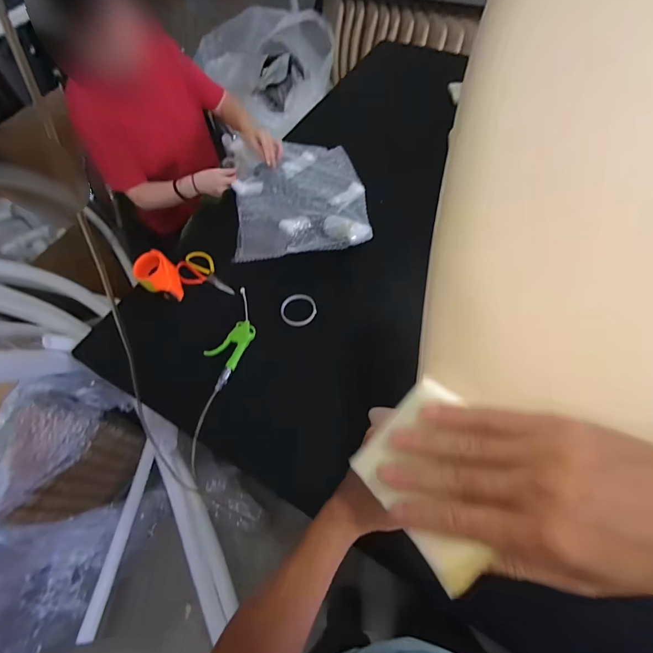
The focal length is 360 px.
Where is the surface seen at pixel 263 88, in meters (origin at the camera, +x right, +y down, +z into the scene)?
(-0.288, -1.081, 1.692)

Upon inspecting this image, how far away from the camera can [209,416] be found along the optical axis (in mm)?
744

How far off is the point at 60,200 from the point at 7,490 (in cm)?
121.4

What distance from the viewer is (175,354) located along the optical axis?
998 mm

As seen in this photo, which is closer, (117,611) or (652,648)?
(652,648)

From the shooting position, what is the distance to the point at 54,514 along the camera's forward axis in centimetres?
104.9

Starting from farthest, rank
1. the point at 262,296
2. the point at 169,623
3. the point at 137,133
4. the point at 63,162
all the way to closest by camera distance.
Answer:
the point at 63,162 > the point at 169,623 > the point at 137,133 > the point at 262,296

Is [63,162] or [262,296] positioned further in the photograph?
[63,162]

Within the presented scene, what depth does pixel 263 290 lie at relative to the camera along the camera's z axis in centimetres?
88.7

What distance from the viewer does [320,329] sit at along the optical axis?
885 mm

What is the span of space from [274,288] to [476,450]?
0.71 m

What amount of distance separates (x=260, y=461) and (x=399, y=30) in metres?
2.31

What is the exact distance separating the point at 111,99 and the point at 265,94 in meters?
0.86

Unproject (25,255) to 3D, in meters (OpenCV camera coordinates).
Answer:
(-1.374, -0.318, 1.619)

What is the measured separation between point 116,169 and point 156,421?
74.6 centimetres

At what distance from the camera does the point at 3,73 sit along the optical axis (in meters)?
1.79

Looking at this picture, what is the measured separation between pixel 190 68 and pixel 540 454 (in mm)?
1309

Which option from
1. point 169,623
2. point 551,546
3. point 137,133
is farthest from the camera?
point 169,623

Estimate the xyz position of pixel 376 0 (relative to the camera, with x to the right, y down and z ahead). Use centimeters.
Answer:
(26.5, -172.8, 201.6)

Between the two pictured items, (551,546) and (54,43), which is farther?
(54,43)

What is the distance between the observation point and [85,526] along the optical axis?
930 mm

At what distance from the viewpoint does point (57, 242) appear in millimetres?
1489

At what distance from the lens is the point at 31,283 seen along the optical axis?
1.45 m
